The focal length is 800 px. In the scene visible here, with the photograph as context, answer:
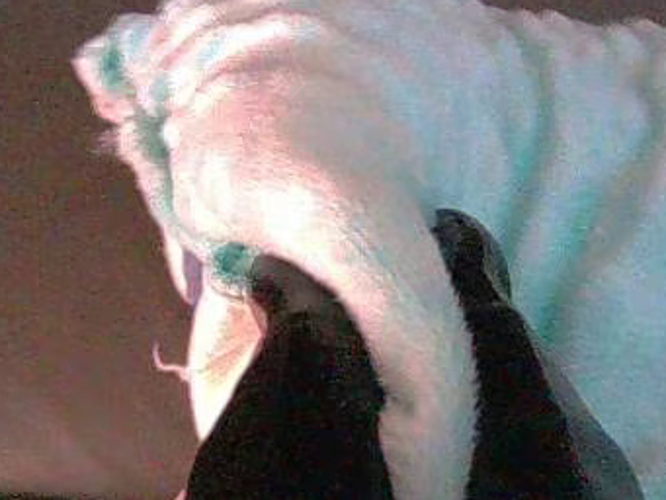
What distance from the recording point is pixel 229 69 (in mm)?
112

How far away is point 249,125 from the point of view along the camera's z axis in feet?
0.28

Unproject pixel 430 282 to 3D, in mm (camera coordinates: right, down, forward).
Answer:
(9, 3, 70)

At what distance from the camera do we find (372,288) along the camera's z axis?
0.07 m

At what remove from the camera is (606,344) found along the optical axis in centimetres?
10.3

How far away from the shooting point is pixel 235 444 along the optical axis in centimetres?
6.5

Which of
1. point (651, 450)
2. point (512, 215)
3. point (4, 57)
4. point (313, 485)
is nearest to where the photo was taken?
point (313, 485)

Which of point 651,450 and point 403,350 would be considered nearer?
point 403,350

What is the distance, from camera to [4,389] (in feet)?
1.10

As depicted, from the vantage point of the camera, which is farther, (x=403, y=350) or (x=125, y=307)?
(x=125, y=307)

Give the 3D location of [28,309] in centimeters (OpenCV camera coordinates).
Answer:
(-13.0, 2.6, 33.9)

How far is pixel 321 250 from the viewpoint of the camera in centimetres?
7.2

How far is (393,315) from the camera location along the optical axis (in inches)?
2.67

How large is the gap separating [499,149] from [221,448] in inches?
2.86

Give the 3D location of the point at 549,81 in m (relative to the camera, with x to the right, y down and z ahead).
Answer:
(0.037, -0.028, 0.132)

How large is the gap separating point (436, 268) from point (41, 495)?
0.993 feet

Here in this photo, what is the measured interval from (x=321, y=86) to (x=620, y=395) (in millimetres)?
53

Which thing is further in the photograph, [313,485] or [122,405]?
[122,405]

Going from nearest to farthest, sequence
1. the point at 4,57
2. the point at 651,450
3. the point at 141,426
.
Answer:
the point at 651,450 → the point at 141,426 → the point at 4,57

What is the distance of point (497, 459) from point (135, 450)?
28.1cm

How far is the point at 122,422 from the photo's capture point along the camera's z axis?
324 millimetres
